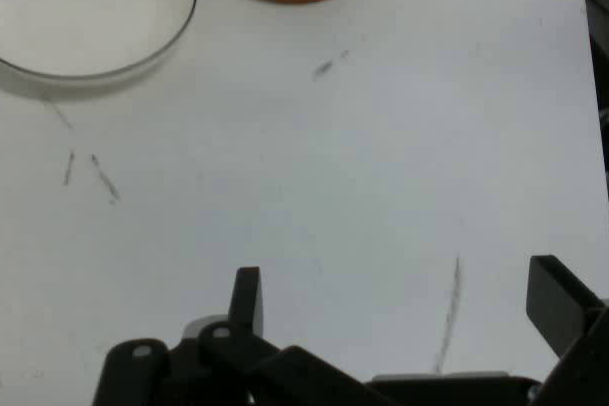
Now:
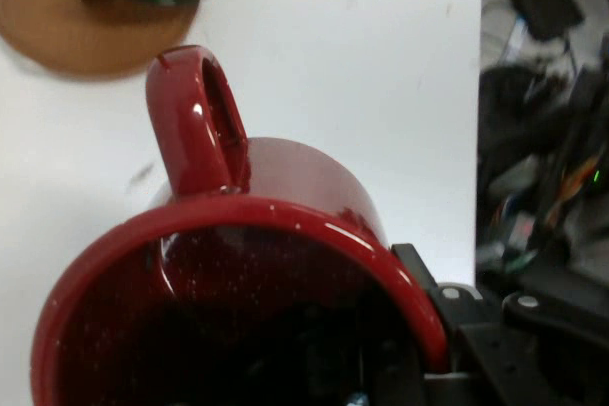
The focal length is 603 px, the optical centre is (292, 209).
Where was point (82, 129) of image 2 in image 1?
[280, 39]
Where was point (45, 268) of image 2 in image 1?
[255, 127]
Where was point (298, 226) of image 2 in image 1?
out of view
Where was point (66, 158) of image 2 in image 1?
[269, 56]
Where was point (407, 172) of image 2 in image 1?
[537, 85]
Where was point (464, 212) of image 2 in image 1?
[588, 116]
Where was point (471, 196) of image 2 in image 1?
[592, 105]
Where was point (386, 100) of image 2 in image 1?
[514, 36]
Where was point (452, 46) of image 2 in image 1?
[561, 5]
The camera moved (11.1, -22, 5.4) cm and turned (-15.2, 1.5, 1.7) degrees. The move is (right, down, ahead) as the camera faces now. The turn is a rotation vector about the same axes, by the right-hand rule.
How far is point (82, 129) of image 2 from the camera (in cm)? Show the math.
Same point in image 1: (280, 39)
Lens distortion: small
Without the rotation = (280, 39) rotated by (15.2, -1.5, -1.7) degrees = (253, -152)
Disparity in y = -152 - 129 = -281 px
Pixels from centre = -152 - 209 = -361 px
Depth = (focal length * move down - pixels from centre * move ahead) / disparity = (603 * (-22) - (-361) * 5.4) / (-281) = (-13266 - (-1949.4)) / (-281) = -11316.6 / (-281) = 40.3 cm
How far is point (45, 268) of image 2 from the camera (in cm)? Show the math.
Same point in image 1: (255, 127)
Lens distortion: small
Without the rotation = (255, 127) rotated by (15.2, -1.5, -1.7) degrees = (231, -45)
Disparity in y = -45 - 268 = -313 px
Pixels from centre = -45 - 209 = -254 px
Depth = (focal length * move down - pixels from centre * move ahead) / disparity = (603 * (-22) - (-254) * 5.4) / (-313) = (-13266 - (-1371.6)) / (-313) = -11894.4 / (-313) = 38.0 cm
